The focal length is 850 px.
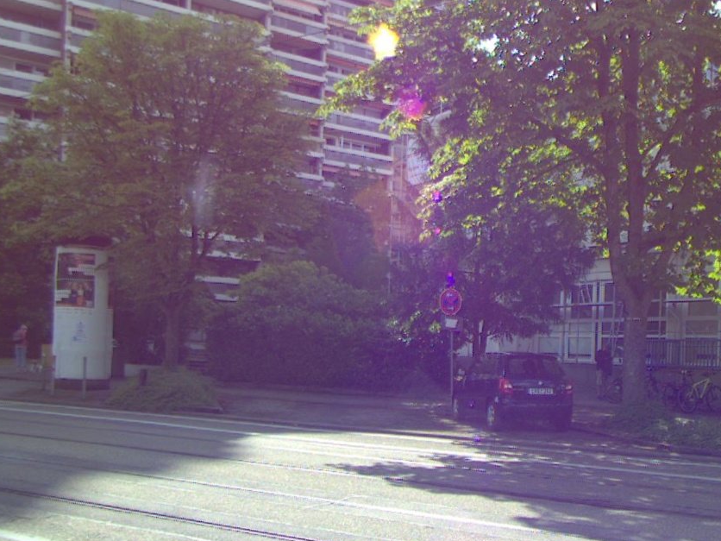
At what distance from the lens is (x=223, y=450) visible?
10508 mm

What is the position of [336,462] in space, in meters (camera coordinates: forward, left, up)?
(9.51, 0.26, -2.08)

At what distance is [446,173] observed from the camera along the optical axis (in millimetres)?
18131

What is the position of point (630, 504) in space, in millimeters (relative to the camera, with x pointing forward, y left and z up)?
(7196, -2403, -1993)

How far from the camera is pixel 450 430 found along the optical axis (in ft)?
48.7

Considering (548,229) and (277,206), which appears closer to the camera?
(548,229)

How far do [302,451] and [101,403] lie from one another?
10.1m

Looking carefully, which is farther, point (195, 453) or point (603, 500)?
point (195, 453)

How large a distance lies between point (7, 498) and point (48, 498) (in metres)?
0.35

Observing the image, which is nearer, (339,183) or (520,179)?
(520,179)

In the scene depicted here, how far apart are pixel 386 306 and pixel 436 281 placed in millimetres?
6338

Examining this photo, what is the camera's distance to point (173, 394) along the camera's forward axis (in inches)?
766

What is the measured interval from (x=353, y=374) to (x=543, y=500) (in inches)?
722

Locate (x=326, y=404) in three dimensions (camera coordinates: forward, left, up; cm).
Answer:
(1986, 77, -300)

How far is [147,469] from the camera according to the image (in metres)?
8.85

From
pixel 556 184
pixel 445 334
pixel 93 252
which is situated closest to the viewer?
pixel 556 184

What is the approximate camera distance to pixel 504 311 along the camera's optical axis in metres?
22.6

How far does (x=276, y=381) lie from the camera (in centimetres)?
2705

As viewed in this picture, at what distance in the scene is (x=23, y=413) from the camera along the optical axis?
1542 cm

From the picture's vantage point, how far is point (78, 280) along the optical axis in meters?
25.0

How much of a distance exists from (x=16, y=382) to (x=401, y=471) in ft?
67.1

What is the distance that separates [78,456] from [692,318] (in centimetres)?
2222

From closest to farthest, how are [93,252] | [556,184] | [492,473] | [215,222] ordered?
[492,473]
[556,184]
[215,222]
[93,252]
